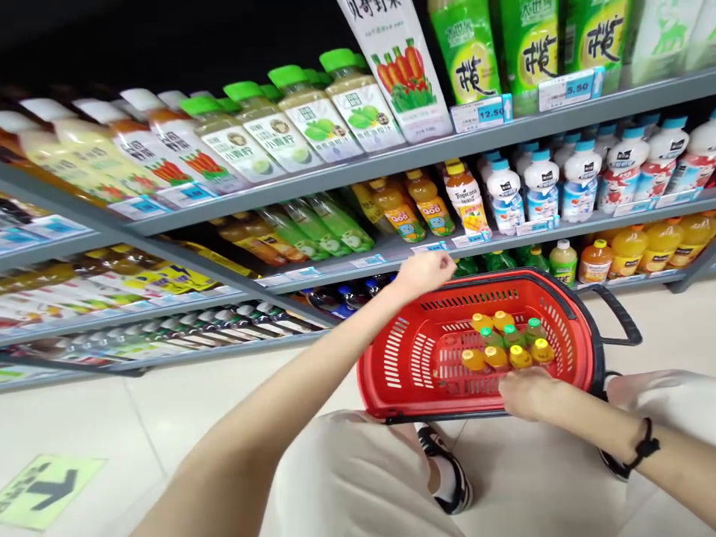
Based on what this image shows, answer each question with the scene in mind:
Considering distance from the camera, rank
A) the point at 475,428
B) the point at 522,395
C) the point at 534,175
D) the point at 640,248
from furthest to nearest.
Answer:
the point at 475,428, the point at 640,248, the point at 534,175, the point at 522,395

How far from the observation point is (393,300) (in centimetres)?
34.9

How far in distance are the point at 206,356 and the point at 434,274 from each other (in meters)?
1.328

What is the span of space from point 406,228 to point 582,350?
49.2cm

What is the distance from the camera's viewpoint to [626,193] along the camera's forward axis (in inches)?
11.47

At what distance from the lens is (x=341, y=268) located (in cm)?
67.7

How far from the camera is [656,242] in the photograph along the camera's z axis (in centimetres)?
37.3

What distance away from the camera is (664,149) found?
225 mm

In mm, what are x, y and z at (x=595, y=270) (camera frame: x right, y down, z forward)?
(657, 11, 490)

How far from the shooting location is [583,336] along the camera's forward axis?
12.76 inches

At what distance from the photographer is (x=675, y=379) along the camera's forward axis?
16.0 centimetres

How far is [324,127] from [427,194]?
0.708 ft

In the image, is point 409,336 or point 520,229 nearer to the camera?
point 520,229

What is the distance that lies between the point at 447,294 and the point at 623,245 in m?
0.530

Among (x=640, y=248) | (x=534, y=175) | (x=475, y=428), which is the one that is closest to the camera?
(x=534, y=175)

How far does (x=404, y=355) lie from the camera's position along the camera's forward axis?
0.668m

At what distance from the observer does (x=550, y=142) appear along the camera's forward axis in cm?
36.0

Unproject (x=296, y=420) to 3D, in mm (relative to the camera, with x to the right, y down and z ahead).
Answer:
(-52, 194, 278)

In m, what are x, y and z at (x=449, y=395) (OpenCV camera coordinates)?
(0.252, 0.501, 0.668)

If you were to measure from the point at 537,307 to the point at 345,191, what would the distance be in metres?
0.686

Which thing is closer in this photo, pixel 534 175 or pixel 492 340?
pixel 534 175

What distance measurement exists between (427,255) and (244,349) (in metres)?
1.109
